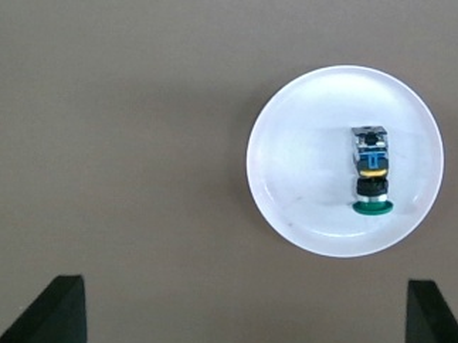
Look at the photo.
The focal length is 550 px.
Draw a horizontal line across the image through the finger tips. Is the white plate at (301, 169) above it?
yes

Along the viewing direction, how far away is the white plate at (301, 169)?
53.3 cm

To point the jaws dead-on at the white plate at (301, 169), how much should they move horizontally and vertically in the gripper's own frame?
right 2.8 cm / down 5.7 cm

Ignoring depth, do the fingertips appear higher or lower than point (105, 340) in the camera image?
higher

